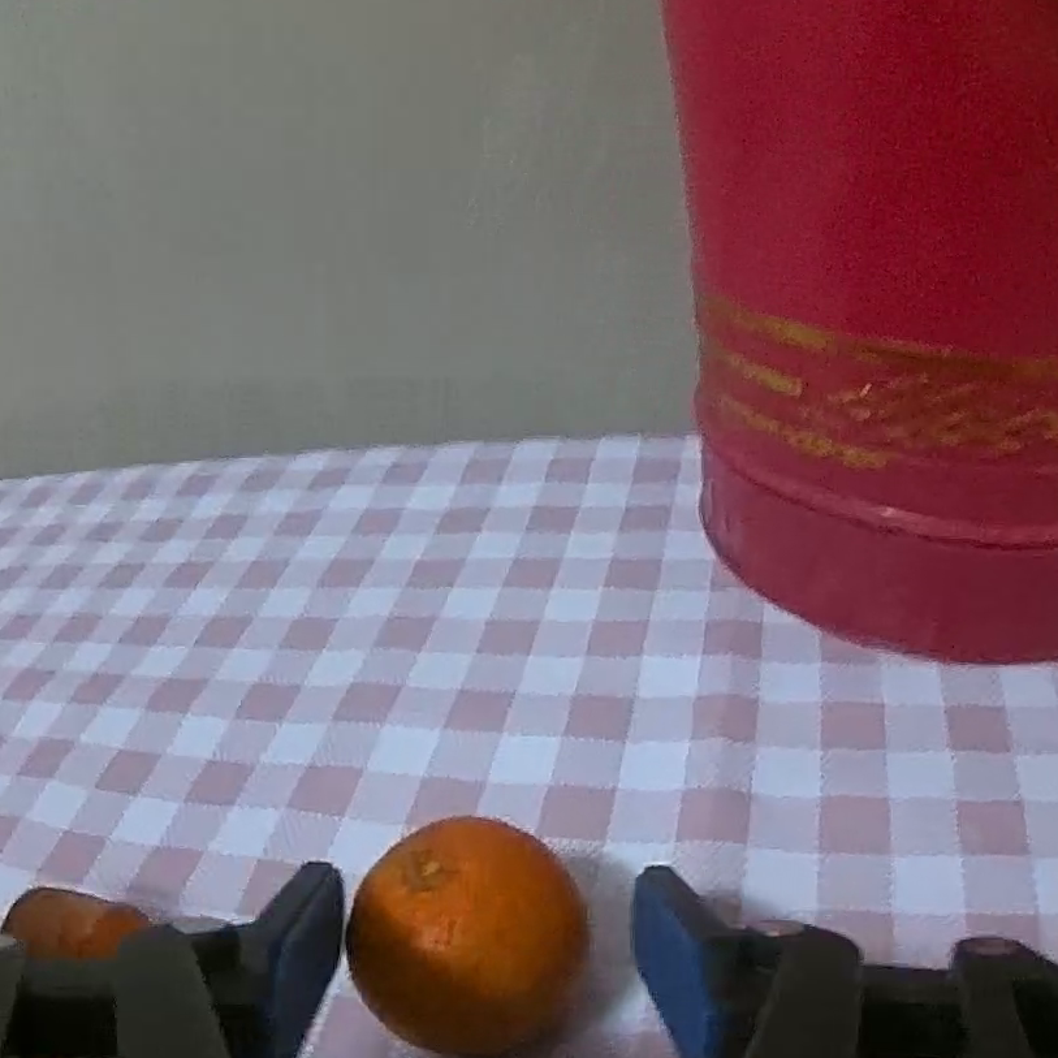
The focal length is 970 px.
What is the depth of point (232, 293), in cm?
37.6
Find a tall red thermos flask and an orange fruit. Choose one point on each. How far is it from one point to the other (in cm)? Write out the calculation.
Tall red thermos flask: at (957, 76), depth: about 14.4 cm
Orange fruit: at (465, 933), depth: about 14.8 cm
Difference across the image: about 17.9 cm
Depth difference = 14.8 - 14.4 = 0.4 cm
Straight-line distance = sqrt(difference across the image^2 + depth difference^2) = sqrt(17.9^2 + 0.4^2) = 17.9 cm
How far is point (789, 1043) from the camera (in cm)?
7.2
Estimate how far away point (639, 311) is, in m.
0.335
